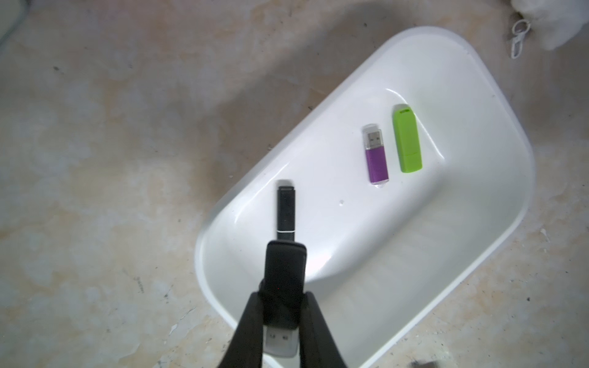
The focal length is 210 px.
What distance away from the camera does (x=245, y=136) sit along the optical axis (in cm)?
19.6

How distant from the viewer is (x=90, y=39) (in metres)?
0.179

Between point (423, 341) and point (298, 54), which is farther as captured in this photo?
point (423, 341)

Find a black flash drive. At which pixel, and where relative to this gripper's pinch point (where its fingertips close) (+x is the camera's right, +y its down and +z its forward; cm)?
(285, 209), offset (-0.4, -2.8, 10.1)

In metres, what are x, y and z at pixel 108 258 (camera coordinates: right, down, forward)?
(-0.174, 0.068, 0.197)

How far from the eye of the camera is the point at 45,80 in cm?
17.9

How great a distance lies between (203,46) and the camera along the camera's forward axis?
7.35 inches

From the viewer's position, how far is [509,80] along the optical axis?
214 mm

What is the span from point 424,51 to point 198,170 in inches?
8.00

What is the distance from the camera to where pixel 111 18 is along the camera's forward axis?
0.586 ft

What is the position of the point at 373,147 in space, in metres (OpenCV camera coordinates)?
(0.081, -0.033, 0.198)

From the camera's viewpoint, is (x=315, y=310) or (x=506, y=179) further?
(x=506, y=179)

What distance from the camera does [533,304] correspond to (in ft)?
0.800

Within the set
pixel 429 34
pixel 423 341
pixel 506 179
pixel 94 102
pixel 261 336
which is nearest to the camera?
pixel 261 336

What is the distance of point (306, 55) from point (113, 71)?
174 mm

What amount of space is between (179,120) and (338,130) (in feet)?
0.494

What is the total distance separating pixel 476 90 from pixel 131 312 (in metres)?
0.344

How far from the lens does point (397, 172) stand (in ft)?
0.690
